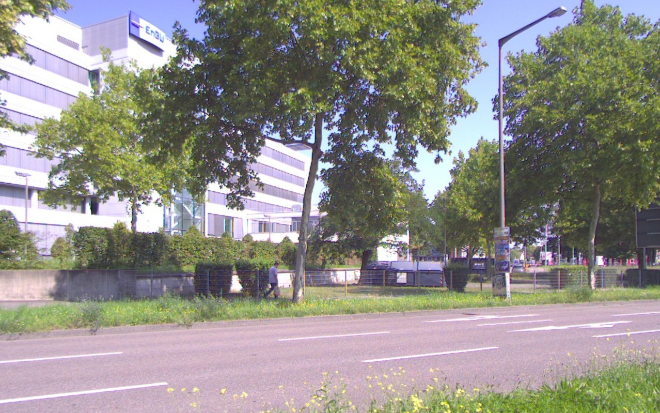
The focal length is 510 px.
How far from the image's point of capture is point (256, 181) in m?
18.3

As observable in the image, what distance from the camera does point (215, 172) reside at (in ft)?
58.3

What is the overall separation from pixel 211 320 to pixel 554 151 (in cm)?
1786

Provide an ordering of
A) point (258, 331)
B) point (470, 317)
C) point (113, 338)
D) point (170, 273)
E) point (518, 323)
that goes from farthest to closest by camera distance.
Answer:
point (170, 273) > point (470, 317) > point (518, 323) > point (258, 331) > point (113, 338)

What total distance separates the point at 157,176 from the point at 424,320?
947 inches

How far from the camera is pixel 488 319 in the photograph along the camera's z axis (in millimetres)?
13263

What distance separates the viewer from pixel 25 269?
63.9 feet

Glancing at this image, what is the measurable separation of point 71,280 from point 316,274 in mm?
23924

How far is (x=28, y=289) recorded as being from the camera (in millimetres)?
19476

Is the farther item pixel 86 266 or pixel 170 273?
pixel 170 273

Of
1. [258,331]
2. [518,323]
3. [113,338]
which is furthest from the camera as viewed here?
[518,323]

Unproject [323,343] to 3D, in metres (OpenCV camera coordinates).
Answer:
(-0.13, 2.36, 8.96)

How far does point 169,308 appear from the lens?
12618 millimetres

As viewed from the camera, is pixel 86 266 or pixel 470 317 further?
pixel 86 266

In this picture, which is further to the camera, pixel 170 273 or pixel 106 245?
pixel 170 273

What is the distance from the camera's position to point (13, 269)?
19251 millimetres

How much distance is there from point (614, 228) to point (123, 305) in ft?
151

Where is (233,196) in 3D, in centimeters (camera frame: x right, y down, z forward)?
(-344, -33, 1784)

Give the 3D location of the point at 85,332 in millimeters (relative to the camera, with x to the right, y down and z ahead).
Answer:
(-5360, 2628, 10575)

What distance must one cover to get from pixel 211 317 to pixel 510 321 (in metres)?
7.49

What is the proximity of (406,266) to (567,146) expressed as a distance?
63.9 feet

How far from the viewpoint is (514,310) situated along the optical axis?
51.8 feet

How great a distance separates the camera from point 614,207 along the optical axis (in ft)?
154
